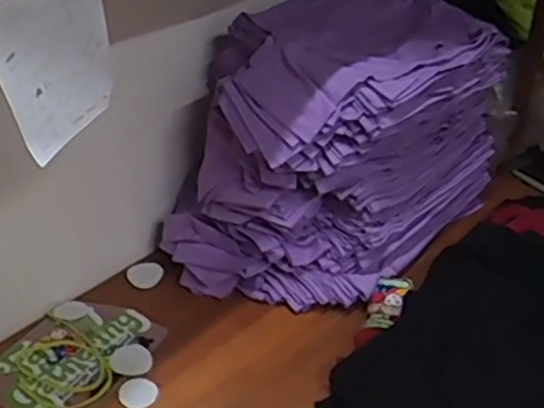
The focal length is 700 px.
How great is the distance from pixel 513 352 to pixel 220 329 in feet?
1.469

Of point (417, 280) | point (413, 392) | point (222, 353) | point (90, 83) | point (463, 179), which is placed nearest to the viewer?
point (90, 83)

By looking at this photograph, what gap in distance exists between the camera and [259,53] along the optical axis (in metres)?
1.008

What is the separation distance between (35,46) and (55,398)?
0.600 m

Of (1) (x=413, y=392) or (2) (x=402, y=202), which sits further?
(2) (x=402, y=202)

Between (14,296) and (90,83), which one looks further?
(14,296)

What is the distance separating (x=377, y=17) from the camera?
1.169m

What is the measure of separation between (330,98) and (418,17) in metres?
0.351

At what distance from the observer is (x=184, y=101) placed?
3.865 feet

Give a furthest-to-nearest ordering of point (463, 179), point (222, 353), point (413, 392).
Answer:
point (463, 179), point (222, 353), point (413, 392)

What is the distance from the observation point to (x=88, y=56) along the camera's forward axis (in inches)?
24.28

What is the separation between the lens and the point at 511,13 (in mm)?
1550

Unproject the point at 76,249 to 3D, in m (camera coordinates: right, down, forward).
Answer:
(-0.314, 0.072, 1.112)

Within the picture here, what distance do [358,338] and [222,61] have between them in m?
0.473

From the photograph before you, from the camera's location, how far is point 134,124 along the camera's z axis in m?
1.164

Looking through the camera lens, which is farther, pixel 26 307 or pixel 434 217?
pixel 434 217

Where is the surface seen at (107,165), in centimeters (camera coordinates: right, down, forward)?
(-27.3, -6.3, 115.5)

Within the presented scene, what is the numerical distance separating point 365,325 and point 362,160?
0.263 meters

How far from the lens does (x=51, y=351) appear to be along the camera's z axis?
1.056 m

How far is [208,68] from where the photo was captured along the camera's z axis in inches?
45.24

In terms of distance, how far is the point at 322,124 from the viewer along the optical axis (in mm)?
960

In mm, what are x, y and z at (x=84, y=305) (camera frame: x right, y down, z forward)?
(-306, 166, 1136)

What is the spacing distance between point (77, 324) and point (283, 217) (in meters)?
0.369
